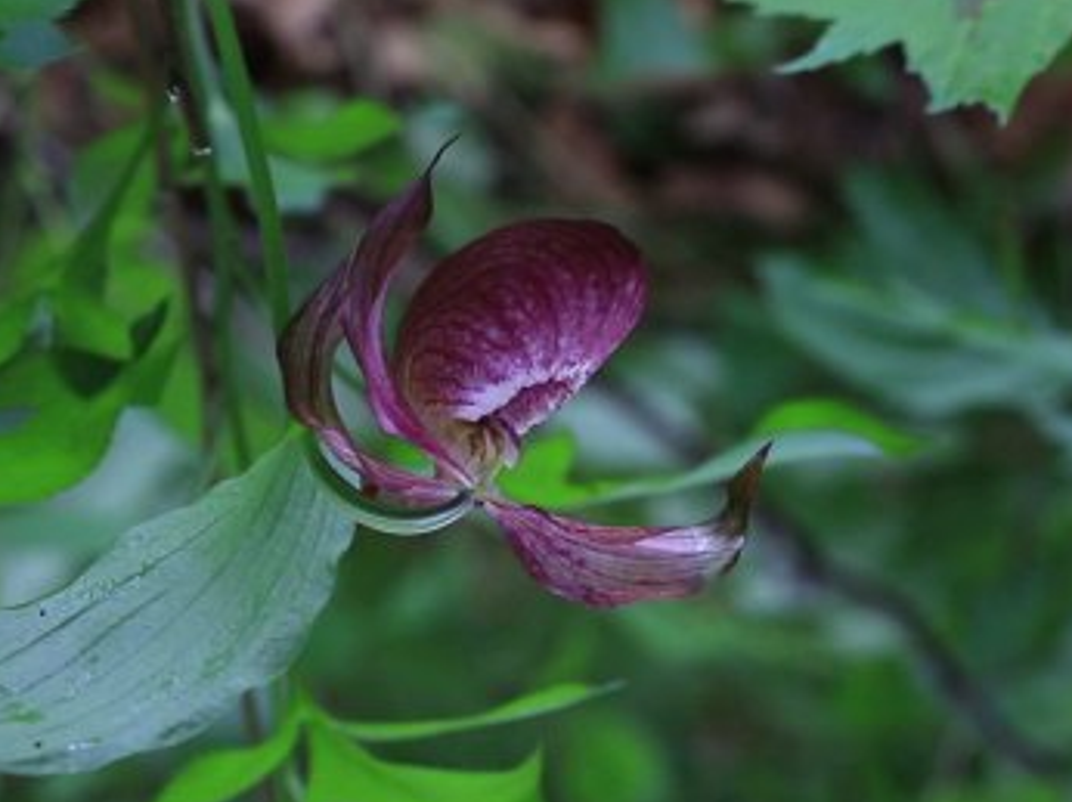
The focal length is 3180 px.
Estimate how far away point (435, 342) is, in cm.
49.0
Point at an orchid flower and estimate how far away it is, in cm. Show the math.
Position in the image: (494, 391)
Endpoints: (351, 255), (704, 583)
Span in the image = √((704 - 351)² + (583 - 255)²) = 482 px
Real span ≈ 7.4 cm
Depth = focal length × real span / span in the image = 3180 × 7.4 / 482 = 48.8 cm
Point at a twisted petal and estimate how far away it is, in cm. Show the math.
Position in the image: (373, 308)
Endpoints: (388, 202), (401, 438)
Span in the image = √((401 - 388)² + (438 - 202)²) = 236 px
Real span ≈ 3.4 cm
Depth = focal length × real span / span in the image = 3180 × 3.4 / 236 = 45.8 cm
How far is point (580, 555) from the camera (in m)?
0.473
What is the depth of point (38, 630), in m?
0.459
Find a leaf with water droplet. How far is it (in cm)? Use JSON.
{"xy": [134, 636], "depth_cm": 46.2}
